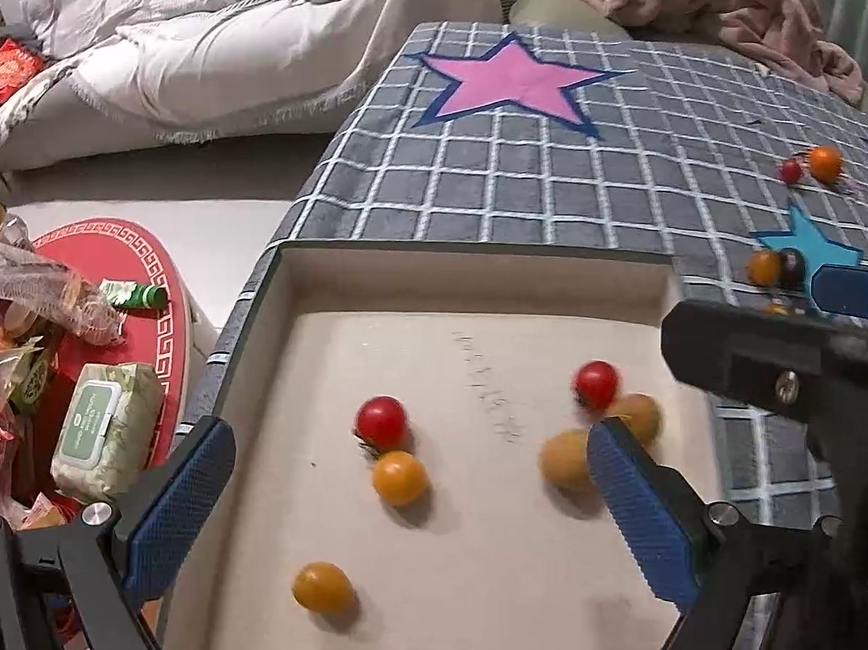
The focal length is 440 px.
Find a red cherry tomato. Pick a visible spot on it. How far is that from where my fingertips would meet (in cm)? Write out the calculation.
Where the fingertips would meet: at (410, 410), depth ≈ 13.1 cm
Red cherry tomato: at (379, 424), depth ≈ 17.3 cm
Ahead = object depth - fingertip depth = 17.3 - 13.1 = 4.2 cm
Right of the fingertips ≈ -1.2 cm
Down from the fingertips ≈ 1.7 cm
Distance = √(ahead² + right² + down²) = √(4.2² + (-1.2)² + 1.7²) = 4.7 cm
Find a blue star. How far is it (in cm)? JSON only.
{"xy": [775, 239], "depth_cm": 23.8}
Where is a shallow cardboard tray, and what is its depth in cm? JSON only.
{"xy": [512, 612], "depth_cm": 13.5}
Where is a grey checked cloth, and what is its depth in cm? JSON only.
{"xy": [699, 126], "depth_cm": 32.7}
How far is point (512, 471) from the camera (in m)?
0.172
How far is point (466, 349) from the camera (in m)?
0.212
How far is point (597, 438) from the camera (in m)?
0.103
